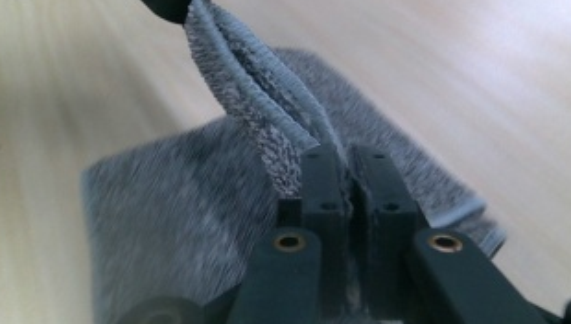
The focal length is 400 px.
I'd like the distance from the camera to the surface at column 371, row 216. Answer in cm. Roughly 7.6 cm.
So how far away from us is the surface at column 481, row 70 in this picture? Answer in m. Roughly 0.252 m.
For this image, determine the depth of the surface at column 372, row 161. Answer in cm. Roughly 9.0 cm.
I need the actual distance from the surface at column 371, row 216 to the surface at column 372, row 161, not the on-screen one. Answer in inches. Roughly 0.7 in.
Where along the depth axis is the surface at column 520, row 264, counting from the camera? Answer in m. Roughly 0.174 m.
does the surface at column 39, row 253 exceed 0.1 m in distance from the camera Yes.
